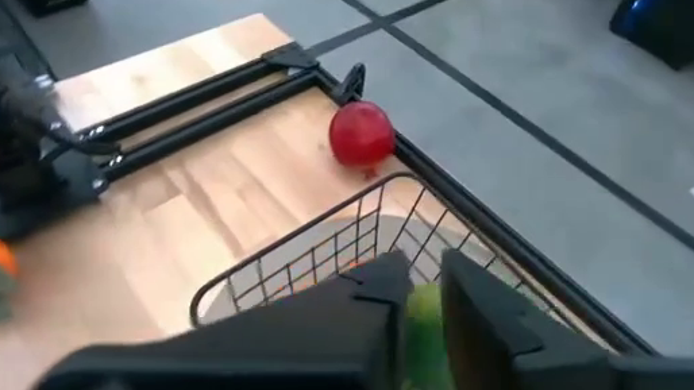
point (212, 201) depth estimate: 20 in
closer to viewer point (178, 172) vs point (648, 134): point (178, 172)
camera-to-point (60, 335) distance: 16 in
range point (648, 134) to point (185, 7): 86 in
estimated depth of point (185, 7): 82 in
point (635, 41) camera distance: 89 in
point (104, 224) camera depth: 19 in
